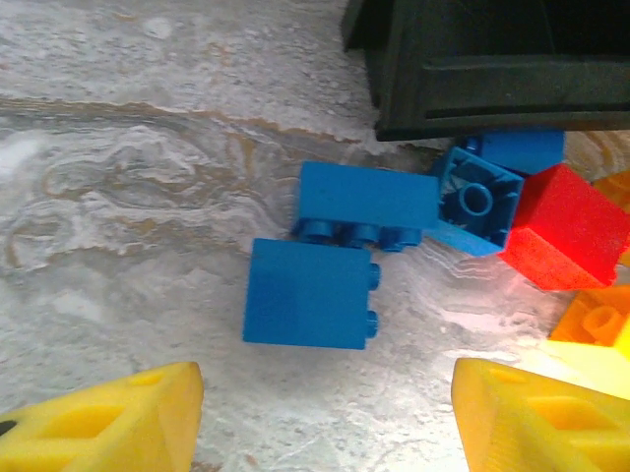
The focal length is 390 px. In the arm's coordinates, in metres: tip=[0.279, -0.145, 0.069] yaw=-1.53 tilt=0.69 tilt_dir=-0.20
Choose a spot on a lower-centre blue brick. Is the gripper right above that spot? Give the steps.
Lower-centre blue brick: pixel (309, 289)
Where the gripper would land: (296, 360)
Gap right in the picture ≈ 0.000 m
Gap up in the picture ≈ 0.024 m
Picture right, in the arm's axes = (cos(yaw), sin(yaw)) = (cos(-1.53), sin(-1.53)) = (0.041, -0.999)
Picture up, in the arm's axes = (-sin(yaw), cos(yaw)) = (0.999, 0.041)
Move = gap right · picture right + gap up · picture up = 0.000 · (0.041, -0.999) + 0.024 · (0.999, 0.041) = (0.024, 0.001) m
Target = tip + move = (0.279, -0.145) + (0.024, 0.001) = (0.303, -0.144) m
Distance to move = √(0.024² + 0.001²) = 0.024 m
Lined up (within 0.02 m)? 0.024 ≥ 0.02, so no
